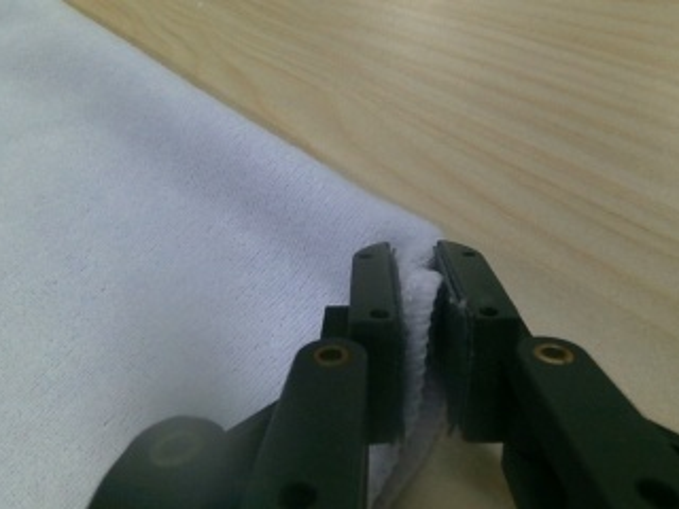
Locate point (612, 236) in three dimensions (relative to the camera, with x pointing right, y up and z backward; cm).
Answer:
(6.9, 0.5, -11.1)

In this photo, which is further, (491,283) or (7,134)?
(7,134)

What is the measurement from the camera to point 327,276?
0.342 ft

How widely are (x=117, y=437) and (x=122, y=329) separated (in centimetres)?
2.6

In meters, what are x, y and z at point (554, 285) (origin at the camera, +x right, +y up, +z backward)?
(0.053, -0.007, -0.109)

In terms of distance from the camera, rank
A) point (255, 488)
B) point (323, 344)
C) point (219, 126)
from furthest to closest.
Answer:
point (219, 126), point (323, 344), point (255, 488)

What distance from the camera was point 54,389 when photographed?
10.8cm

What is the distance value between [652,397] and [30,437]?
13.3 centimetres

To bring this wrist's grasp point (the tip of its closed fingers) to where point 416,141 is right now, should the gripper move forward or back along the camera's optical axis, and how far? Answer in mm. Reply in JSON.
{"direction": "forward", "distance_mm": 27}

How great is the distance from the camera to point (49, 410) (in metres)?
0.11

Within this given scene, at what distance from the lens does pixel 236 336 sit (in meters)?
0.10

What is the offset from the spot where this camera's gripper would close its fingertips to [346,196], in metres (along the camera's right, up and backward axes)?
(-0.015, 0.021, -0.001)

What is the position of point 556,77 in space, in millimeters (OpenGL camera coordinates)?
(68, 55, -138)

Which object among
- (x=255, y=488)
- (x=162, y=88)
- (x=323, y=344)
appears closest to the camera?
(x=255, y=488)

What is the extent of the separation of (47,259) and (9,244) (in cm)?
2.0

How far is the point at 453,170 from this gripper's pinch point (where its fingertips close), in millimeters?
39

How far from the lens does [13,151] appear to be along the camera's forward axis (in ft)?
0.58

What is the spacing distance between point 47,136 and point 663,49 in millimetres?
213

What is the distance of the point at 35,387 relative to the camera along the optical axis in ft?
0.36

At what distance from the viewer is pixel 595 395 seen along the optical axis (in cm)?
5.6

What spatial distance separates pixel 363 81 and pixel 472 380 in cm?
11.4

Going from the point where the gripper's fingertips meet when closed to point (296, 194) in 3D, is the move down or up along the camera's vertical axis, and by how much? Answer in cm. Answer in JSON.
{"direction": "up", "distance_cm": 2.2}

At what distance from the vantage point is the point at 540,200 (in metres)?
0.12

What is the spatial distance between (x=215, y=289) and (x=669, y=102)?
0.14 m

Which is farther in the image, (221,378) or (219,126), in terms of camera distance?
(219,126)

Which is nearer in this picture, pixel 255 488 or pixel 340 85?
pixel 255 488

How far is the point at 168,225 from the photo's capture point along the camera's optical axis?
0.13 meters
